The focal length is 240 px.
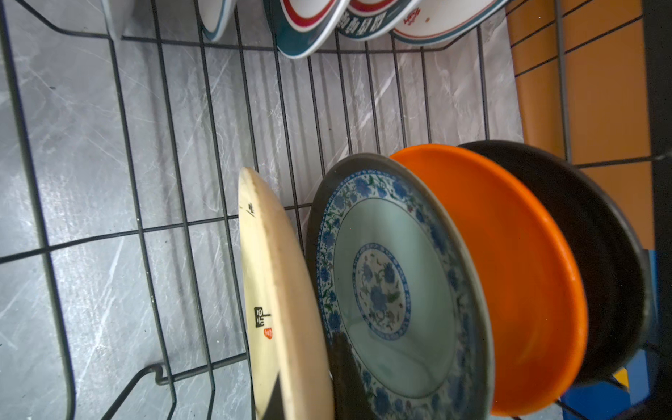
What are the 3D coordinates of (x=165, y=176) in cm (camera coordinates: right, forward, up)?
(-13.2, 18.1, 2.4)

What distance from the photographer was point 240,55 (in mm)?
197

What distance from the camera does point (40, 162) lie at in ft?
0.511

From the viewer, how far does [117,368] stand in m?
0.174

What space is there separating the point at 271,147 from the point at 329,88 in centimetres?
7.6

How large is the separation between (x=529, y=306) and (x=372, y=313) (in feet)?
0.271

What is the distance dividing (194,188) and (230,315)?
0.332ft

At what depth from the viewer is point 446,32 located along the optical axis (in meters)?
0.180

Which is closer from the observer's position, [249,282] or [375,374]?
[375,374]

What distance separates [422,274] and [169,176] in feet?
0.621

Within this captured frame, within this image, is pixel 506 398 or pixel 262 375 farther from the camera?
pixel 262 375

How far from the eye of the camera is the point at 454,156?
13.5cm

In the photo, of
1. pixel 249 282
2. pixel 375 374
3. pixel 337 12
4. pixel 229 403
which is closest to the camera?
pixel 337 12

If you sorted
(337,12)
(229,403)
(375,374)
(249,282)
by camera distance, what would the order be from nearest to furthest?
1. (337,12)
2. (375,374)
3. (249,282)
4. (229,403)

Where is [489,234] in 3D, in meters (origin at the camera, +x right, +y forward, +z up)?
(0.079, 0.131, -0.012)

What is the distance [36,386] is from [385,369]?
9.30 inches

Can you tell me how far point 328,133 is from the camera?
225 mm

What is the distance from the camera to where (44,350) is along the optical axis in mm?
159

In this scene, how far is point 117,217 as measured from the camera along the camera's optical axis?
0.562 feet

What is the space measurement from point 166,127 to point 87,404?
19.7 cm

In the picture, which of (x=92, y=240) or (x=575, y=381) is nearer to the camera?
(x=575, y=381)

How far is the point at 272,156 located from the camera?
0.208 metres

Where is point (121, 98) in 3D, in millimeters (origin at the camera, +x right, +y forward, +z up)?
(-158, 170, 77)
